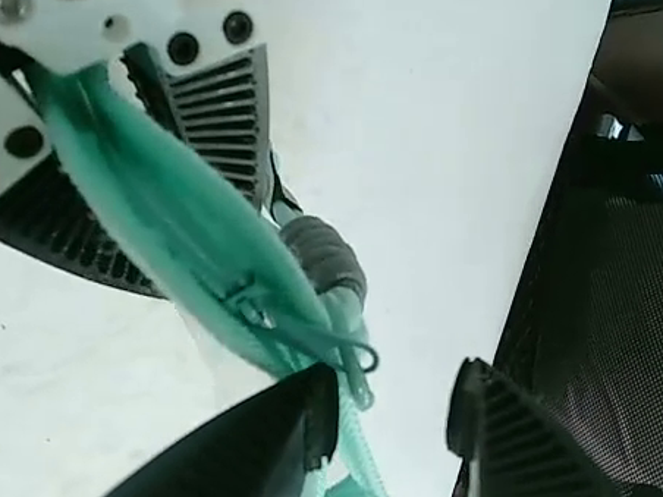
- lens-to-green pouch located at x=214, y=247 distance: 133 mm
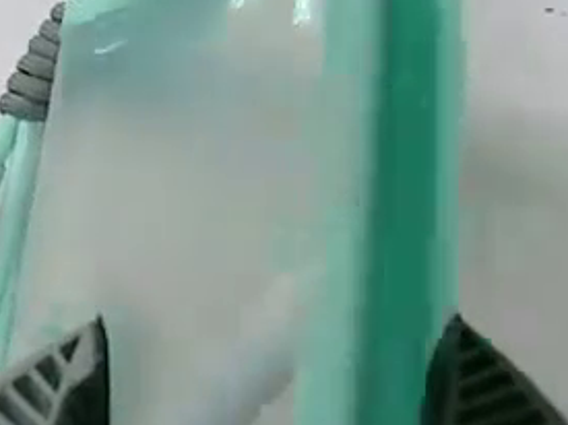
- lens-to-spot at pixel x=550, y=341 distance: 180 mm
